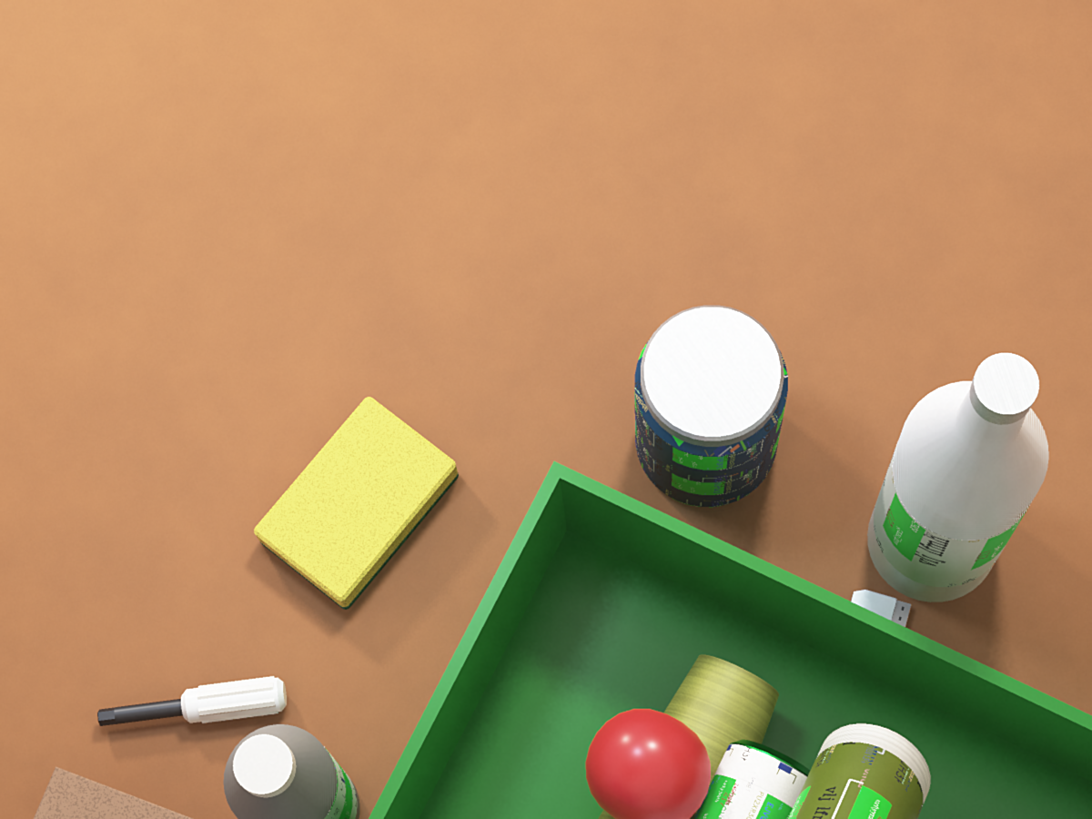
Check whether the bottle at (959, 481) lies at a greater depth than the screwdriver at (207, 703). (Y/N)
N
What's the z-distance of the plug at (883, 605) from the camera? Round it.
That's 5 ft.
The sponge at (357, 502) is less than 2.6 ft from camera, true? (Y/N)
N
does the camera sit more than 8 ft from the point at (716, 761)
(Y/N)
N
